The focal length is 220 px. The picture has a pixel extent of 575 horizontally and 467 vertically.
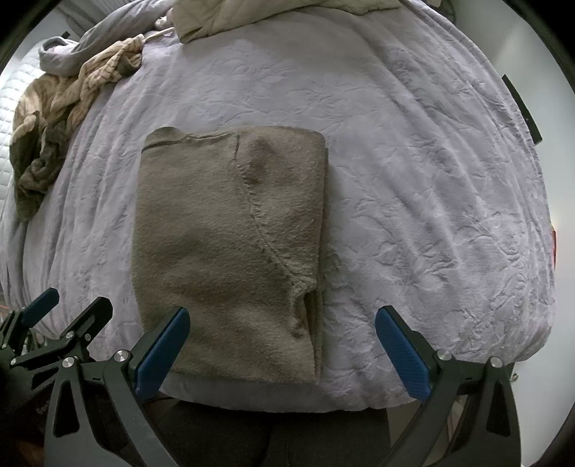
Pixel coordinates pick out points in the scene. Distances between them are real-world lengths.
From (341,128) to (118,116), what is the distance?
0.44m

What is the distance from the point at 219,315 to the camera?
0.19 meters

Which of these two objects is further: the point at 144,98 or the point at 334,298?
the point at 144,98

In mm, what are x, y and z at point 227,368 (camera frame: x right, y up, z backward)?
(-54, -118, -184)

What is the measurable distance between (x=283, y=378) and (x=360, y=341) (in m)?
0.08

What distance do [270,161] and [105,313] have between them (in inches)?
7.81

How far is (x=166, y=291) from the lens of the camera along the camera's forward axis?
0.639 ft

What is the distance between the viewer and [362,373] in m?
0.19

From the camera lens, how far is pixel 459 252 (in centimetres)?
18.7

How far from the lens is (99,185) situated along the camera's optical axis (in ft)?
0.96

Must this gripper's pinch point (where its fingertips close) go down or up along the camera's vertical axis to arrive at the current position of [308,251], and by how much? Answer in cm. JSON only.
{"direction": "up", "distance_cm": 3.1}

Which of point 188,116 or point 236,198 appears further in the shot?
point 188,116

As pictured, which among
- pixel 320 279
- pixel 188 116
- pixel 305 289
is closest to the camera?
pixel 305 289

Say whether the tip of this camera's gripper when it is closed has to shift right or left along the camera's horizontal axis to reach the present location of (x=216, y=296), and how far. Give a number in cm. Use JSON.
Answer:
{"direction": "left", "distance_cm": 6.3}

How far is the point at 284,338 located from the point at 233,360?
5.4 centimetres

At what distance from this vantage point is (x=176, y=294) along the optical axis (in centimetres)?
19.4

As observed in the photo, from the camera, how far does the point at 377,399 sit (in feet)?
0.61

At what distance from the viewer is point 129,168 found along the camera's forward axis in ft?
0.93

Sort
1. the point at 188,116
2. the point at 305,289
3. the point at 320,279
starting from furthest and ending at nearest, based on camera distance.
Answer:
the point at 188,116 > the point at 320,279 > the point at 305,289

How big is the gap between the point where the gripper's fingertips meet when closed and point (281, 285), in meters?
0.06

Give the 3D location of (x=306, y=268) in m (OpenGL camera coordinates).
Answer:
(0.019, -0.019, -0.184)

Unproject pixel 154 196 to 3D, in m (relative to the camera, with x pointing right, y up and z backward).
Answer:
(-0.147, 0.055, -0.215)

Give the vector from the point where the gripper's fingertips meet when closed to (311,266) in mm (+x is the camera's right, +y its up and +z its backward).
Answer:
(22, 18, -56)

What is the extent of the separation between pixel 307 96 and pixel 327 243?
190 millimetres

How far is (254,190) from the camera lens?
0.20m

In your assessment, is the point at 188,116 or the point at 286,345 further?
the point at 188,116

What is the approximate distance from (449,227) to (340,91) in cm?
21.4
